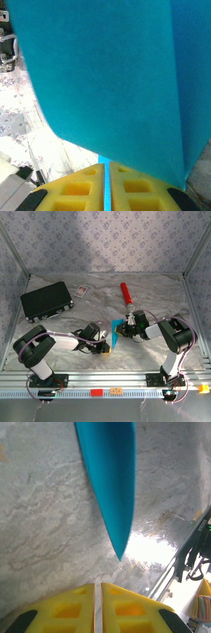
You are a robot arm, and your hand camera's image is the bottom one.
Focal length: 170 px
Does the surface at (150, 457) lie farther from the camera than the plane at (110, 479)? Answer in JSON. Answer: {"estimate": true}
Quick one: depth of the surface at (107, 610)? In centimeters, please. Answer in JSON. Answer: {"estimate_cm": 6.4}
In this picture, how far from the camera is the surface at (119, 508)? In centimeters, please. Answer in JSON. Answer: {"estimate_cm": 9.5}
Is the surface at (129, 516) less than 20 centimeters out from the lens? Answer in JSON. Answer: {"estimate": true}
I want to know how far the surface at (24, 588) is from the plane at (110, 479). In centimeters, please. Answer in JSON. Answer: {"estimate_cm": 6.3}
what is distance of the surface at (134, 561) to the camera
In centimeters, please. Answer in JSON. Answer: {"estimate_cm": 14.8}
